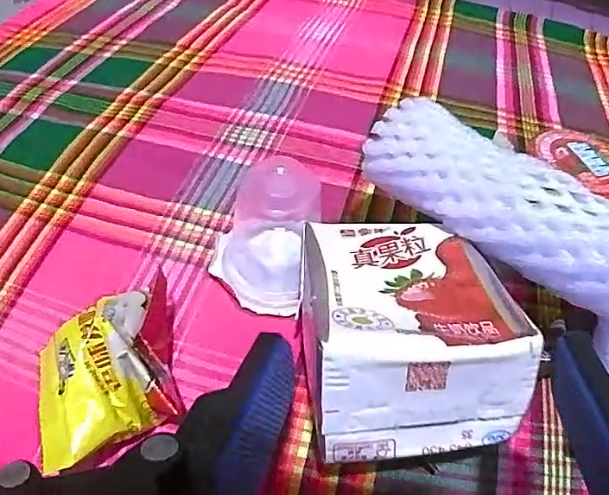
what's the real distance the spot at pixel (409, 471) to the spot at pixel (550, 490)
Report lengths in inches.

They're about 1.7 in apart.

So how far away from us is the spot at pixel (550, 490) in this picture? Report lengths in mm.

It's about 137 mm away.

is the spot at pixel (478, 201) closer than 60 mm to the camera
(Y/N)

N

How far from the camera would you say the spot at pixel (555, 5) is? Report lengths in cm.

I'd say 94.3 cm.

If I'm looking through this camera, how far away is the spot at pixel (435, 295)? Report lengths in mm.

Close to 133 mm.

